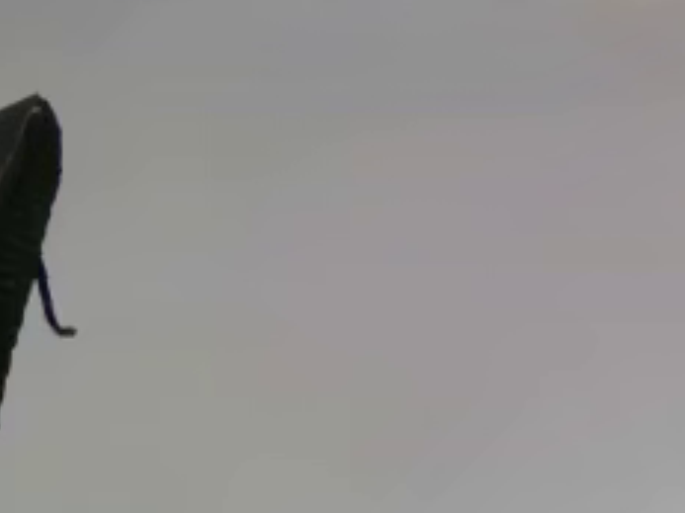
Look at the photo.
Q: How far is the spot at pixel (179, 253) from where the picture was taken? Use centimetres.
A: Approximately 34.4cm.
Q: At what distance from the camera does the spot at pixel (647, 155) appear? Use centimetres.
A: The camera is 37.6cm from the spot at pixel (647, 155).
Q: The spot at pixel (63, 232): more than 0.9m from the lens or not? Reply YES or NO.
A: NO
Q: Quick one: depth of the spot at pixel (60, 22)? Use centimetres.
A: I'd say 45.5cm.
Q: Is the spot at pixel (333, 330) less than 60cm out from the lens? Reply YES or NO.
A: YES
